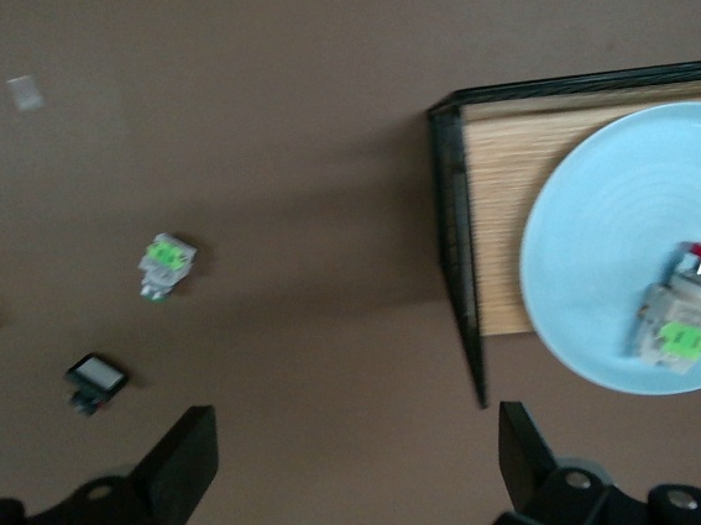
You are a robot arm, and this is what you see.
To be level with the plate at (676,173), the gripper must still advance 13.5 cm.
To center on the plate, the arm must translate right.
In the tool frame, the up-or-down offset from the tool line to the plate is 8.8 cm up.
